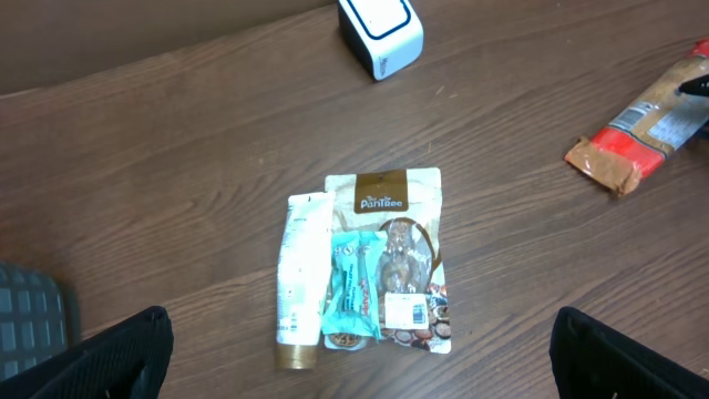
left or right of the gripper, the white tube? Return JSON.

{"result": "left"}

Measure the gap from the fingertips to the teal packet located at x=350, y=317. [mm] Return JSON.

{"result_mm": 342}

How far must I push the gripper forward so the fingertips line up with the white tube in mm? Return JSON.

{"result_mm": 297}

